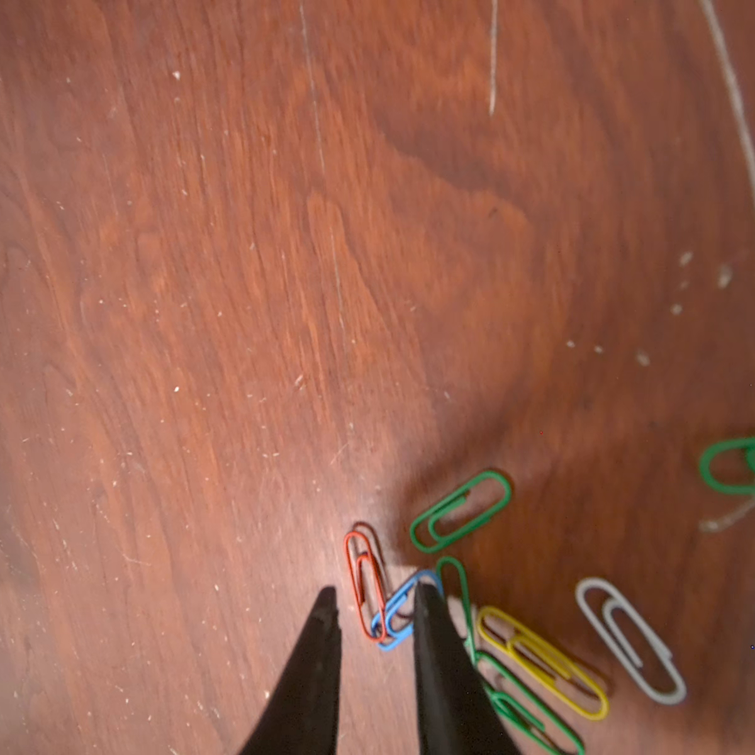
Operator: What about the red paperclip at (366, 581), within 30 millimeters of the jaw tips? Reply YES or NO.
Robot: YES.
